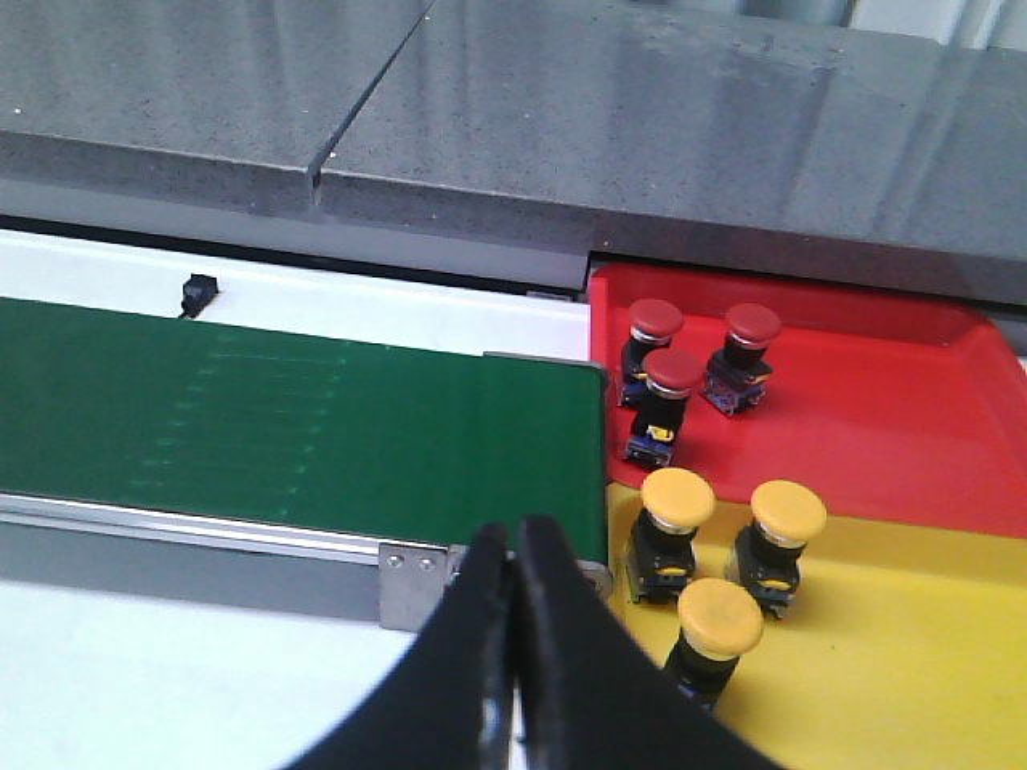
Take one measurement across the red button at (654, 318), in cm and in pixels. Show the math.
Physical span ≈ 3.6 cm
Edges: (629, 318), (682, 318)
Span in the image = 682 − 629 = 53 px
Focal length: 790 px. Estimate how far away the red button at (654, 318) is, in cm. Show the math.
Distance = focal length × physical span ÷ span in the image = 790 × 3.6 ÷ 53 = 53.7 cm
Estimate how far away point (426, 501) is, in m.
0.402
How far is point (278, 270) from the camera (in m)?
0.673
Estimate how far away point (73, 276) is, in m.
0.641
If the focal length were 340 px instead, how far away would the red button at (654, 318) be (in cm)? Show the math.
Distance = focal length × physical span ÷ span in the image = 340 × 3.6 ÷ 53 = 23.1 cm
